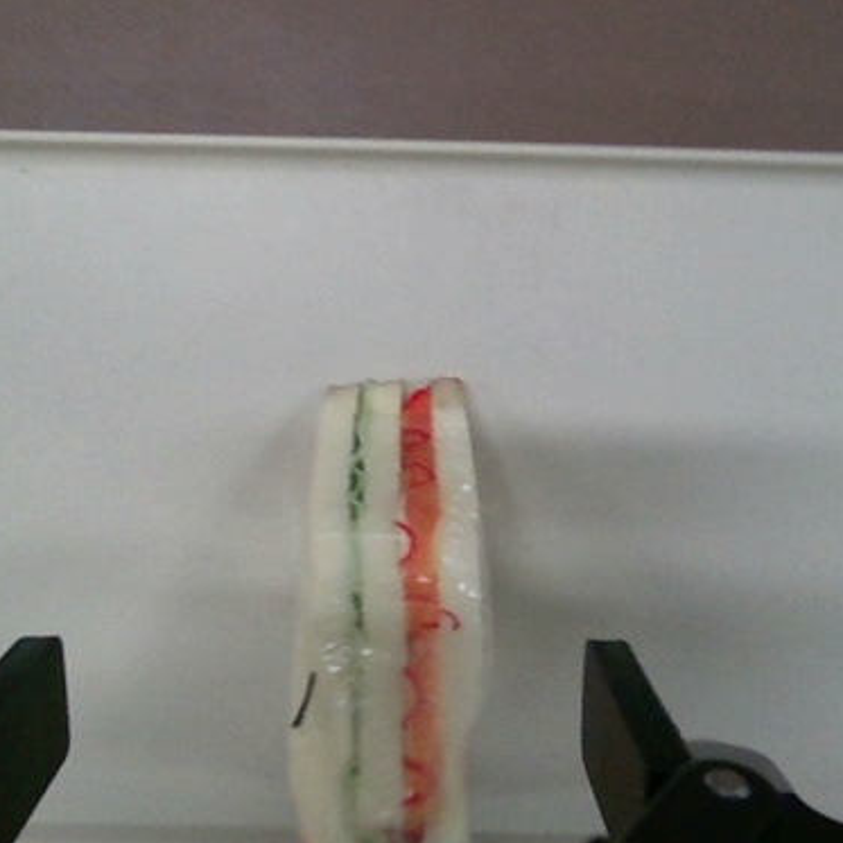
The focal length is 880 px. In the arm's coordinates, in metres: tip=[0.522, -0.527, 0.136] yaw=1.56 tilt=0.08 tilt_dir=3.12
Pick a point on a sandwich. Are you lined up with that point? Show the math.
Sandwich: at (396, 631)
Where the gripper would land: (352, 528)
Offset right in the image ≈ 0.012 m
Offset up in the image ≈ -0.024 m
Image right, in the arm's axes = (cos(yaw), sin(yaw)) = (cos(1.56), sin(1.56)) = (0.011, 1.000)
Image up, in the arm's axes = (-sin(yaw), cos(yaw)) = (-1.000, 0.011)
Move = offset right * image right + offset up * image up = 0.012 * (0.011, 1.000) + (-0.024) * (-1.000, 0.011) = (0.024, 0.012) m
Target = tip + move = (0.522, -0.527) + (0.024, 0.012) = (0.546, -0.515) m
Distance to move = sqrt(0.024^2 + 0.012^2) = 0.027 m
Lined up (within 0.02 m)? 0.027 >= 0.02, so no
